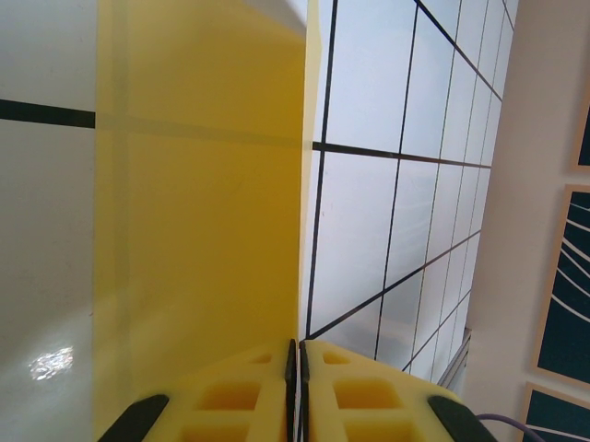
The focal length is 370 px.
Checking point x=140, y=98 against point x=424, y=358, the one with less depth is point x=140, y=98.
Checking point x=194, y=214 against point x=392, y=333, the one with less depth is point x=194, y=214.
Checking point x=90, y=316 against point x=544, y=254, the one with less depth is point x=90, y=316.
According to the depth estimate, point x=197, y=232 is 12.2 cm from the camera.
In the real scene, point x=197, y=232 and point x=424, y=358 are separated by 37.7 cm, point to point.
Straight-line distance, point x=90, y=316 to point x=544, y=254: 68.1 cm.
